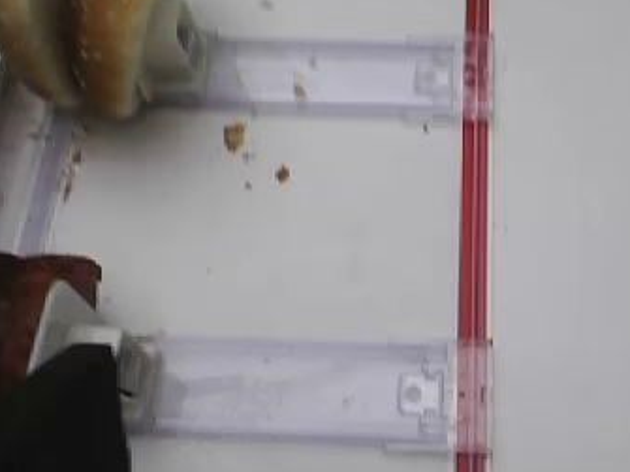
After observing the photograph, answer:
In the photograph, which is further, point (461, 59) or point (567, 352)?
point (461, 59)

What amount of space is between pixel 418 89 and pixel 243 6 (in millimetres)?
85

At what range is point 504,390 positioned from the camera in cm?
31.6

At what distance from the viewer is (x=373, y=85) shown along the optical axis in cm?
36.9

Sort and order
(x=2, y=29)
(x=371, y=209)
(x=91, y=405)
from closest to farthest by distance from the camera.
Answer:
(x=91, y=405)
(x=2, y=29)
(x=371, y=209)

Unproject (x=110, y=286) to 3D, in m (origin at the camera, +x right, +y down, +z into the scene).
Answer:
(-0.073, 0.018, 0.347)

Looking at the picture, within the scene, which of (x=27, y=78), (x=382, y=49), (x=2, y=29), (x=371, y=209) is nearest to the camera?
(x=2, y=29)

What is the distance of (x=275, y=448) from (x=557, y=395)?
0.097 metres

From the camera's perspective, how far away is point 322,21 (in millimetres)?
384

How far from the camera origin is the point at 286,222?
349mm

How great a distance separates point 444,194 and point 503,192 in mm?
22

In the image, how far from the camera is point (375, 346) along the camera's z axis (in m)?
0.327

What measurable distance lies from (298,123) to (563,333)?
0.431 ft

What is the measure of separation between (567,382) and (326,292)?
91mm

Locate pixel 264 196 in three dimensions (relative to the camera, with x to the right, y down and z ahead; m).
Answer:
(-0.019, -0.015, 0.354)

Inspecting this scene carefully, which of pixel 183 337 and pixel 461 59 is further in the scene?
pixel 461 59

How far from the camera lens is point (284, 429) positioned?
0.320 meters

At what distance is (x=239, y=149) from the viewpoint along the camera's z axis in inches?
14.32

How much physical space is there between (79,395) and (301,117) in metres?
0.265

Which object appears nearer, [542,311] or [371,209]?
[542,311]

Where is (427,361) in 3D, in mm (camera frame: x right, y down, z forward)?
(39, 44, 322)

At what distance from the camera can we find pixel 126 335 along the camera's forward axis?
11.77 inches

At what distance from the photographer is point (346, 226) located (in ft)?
1.135
